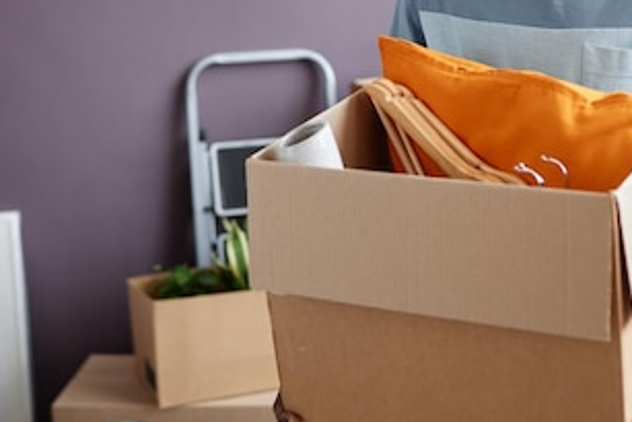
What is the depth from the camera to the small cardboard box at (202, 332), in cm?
245.3
